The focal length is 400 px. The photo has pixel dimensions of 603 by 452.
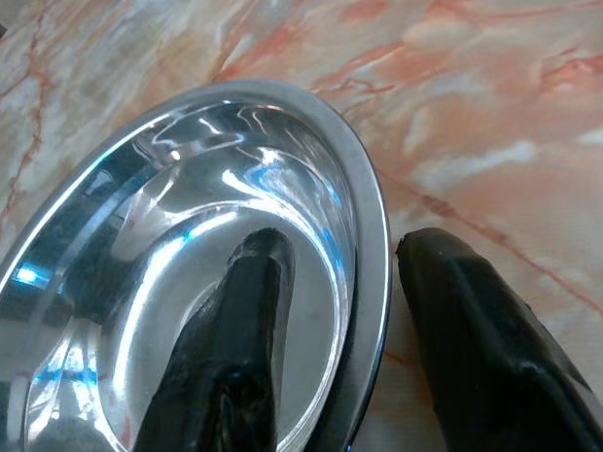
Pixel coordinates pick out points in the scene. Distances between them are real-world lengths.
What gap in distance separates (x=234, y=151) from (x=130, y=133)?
0.04m

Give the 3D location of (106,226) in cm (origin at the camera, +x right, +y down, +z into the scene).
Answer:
(-8.3, 0.0, 16.3)

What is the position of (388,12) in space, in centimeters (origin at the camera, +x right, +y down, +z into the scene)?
(3.9, -9.7, 17.3)

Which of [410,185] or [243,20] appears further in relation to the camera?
[243,20]

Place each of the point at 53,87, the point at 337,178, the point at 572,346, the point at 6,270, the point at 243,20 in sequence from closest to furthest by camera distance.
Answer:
the point at 572,346
the point at 337,178
the point at 6,270
the point at 243,20
the point at 53,87

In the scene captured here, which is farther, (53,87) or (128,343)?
(53,87)

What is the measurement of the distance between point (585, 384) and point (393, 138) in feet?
0.31

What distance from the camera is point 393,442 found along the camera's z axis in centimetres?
7.5

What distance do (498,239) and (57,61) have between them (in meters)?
0.43

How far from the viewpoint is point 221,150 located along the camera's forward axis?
0.15 meters

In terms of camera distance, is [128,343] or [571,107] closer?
[571,107]

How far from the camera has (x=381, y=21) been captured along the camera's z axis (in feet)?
0.56

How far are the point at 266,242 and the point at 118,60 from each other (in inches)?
11.10

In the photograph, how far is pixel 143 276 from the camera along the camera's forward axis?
0.16 meters

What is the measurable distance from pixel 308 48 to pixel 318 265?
11.3 centimetres

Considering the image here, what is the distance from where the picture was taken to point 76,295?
0.513ft

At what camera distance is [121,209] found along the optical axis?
163mm

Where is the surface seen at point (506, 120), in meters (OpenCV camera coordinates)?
(0.066, -0.034, 0.123)

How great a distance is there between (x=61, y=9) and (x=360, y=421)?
58.0cm

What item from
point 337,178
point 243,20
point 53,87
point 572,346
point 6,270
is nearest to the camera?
point 572,346

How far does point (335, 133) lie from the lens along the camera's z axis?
0.345 ft

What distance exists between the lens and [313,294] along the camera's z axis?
128mm

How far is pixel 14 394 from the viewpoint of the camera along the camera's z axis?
0.13 metres
